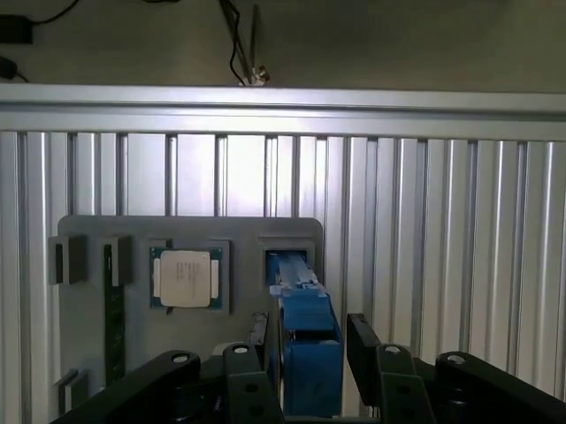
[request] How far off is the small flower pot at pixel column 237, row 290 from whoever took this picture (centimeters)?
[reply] This photo doesn't show any small flower pot.
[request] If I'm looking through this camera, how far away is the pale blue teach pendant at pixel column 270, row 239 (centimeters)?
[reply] I'd need a view that shows the pale blue teach pendant, and this one doesn't.
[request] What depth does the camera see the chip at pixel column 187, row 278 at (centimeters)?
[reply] 25.4 cm
